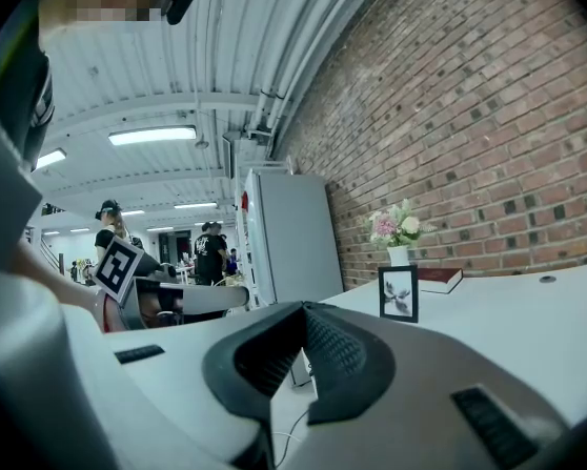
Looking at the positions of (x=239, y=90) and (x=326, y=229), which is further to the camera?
(x=239, y=90)

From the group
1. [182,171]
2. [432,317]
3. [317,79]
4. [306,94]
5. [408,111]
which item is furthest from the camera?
[182,171]

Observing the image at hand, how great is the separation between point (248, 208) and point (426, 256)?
1101 millimetres

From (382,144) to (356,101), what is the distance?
0.394 metres

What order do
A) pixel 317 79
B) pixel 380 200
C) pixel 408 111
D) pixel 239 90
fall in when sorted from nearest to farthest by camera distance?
pixel 408 111, pixel 380 200, pixel 317 79, pixel 239 90

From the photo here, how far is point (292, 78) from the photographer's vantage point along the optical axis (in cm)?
106.6

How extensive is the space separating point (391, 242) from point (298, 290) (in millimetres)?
709

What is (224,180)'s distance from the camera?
3.398 metres

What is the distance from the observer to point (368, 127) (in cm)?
74.5

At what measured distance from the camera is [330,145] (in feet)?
3.613

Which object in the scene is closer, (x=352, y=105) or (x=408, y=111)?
(x=408, y=111)

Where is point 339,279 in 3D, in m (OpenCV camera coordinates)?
(0.326, 0.323, 1.098)

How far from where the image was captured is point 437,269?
1.687 feet

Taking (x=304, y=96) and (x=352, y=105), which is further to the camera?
(x=304, y=96)

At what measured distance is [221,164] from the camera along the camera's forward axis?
3012 mm

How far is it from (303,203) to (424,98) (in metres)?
0.912

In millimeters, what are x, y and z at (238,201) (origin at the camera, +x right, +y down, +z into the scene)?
(-527, -313, 1430)

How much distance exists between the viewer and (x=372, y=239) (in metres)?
0.387

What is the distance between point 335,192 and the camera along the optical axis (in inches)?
45.46

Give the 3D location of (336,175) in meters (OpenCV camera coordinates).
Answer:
(0.322, -0.452, 1.109)

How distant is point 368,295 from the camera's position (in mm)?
607

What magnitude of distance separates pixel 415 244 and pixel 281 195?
2.692 feet

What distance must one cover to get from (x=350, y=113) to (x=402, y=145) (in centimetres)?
47.9
